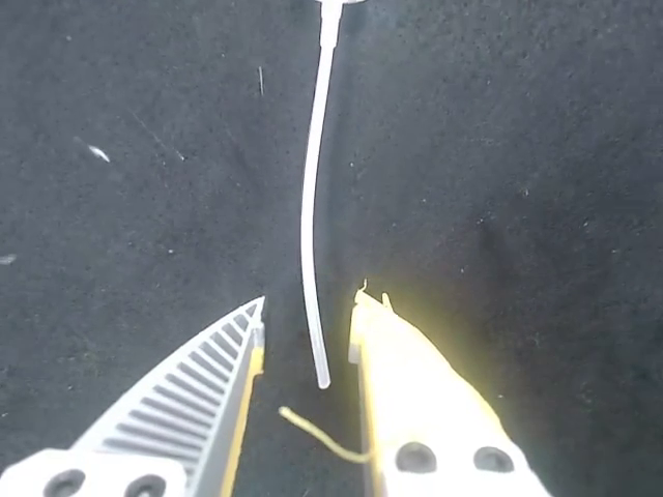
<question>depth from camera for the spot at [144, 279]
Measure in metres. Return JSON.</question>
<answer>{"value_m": 0.14}</answer>
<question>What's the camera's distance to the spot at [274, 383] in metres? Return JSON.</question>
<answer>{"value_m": 0.14}</answer>
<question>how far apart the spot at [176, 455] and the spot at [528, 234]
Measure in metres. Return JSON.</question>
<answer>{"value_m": 0.11}</answer>
